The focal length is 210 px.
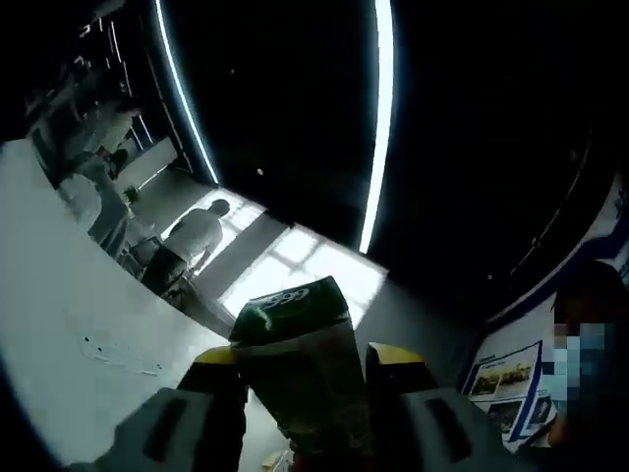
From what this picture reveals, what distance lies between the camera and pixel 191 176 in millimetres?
4925

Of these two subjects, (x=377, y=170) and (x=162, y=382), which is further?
(x=377, y=170)

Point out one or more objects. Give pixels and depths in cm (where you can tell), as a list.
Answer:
- white table (59, 324)
- small white strip (149, 373)
- bright window (295, 270)
- dark green box (303, 369): 8.3 cm

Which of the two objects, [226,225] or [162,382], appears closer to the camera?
[162,382]

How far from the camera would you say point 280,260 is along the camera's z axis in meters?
3.275

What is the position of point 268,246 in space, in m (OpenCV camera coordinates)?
(-0.688, -0.068, 3.394)

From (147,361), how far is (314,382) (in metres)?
0.509

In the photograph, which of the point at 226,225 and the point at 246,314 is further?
the point at 226,225

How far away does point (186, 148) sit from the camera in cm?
431.7

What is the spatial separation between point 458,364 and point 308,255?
2.734 m

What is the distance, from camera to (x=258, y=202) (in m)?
4.147

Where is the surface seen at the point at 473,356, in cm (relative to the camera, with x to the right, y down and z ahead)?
(199.4, 129.7, 171.4)

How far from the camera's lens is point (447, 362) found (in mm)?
1890

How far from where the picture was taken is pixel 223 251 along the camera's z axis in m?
3.447

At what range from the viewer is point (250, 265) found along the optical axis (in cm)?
320.6

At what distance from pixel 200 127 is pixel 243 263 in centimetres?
309.0

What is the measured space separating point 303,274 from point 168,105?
4.997m

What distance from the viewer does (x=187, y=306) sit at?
8.594 feet
